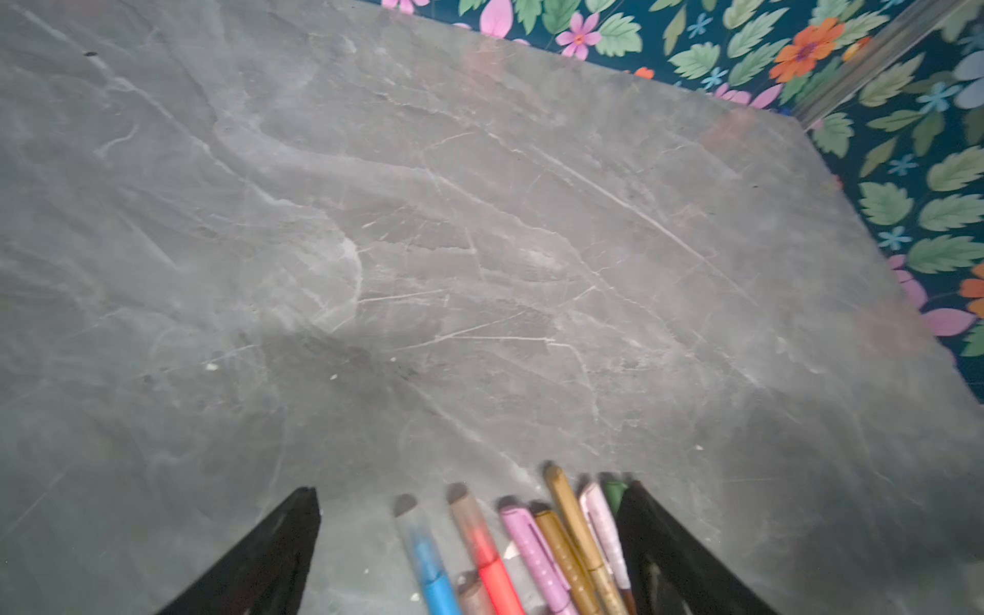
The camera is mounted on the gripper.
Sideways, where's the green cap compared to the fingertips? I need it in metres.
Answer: Roughly 0.103 m right.
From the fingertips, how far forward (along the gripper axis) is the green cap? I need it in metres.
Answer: 0.104 m more.
